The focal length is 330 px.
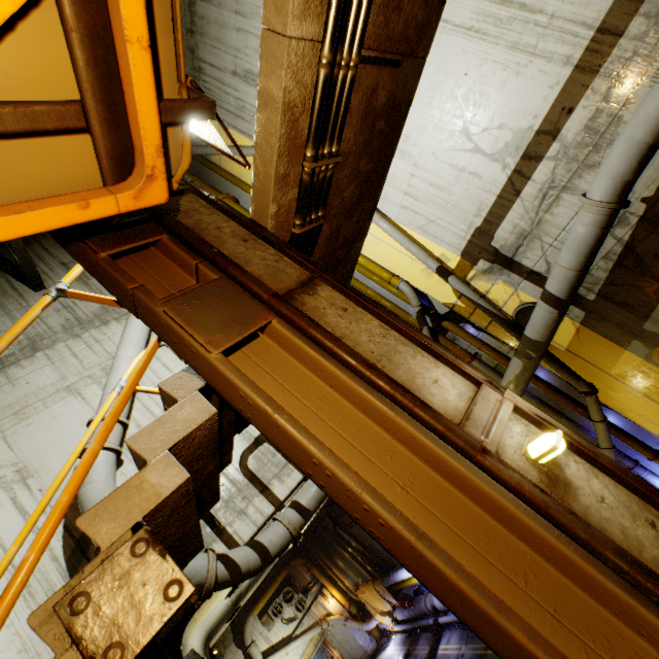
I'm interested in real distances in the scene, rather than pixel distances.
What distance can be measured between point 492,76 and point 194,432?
745cm

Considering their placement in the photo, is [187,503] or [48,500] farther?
[48,500]

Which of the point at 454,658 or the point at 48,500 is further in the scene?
the point at 454,658

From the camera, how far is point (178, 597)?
64.4 inches

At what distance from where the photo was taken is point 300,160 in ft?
8.64

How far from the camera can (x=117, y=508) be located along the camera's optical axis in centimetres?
186

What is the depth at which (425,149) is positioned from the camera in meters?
7.14

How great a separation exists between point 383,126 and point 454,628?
17.4 m

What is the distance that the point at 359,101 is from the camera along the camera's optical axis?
2.79 m

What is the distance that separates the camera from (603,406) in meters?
7.77

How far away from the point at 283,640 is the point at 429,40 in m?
25.6

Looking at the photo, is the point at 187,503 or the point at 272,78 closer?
the point at 272,78

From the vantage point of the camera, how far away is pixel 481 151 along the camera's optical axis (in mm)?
6539

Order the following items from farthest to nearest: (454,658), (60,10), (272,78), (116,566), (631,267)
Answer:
(454,658)
(631,267)
(272,78)
(116,566)
(60,10)

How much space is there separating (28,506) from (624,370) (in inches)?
452

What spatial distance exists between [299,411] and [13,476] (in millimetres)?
7143

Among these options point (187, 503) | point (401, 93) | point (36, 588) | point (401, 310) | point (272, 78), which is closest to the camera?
point (272, 78)

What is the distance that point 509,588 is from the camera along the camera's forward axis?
1.41m

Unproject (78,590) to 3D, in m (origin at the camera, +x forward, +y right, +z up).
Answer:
(1.58, -1.20, -1.25)

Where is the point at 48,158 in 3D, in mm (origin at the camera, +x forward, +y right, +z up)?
(1645, -1400, 856)

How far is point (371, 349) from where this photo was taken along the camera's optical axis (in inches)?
82.0

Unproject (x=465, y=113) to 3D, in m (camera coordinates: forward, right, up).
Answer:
(6.40, 2.65, 4.19)

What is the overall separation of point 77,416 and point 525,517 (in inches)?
326
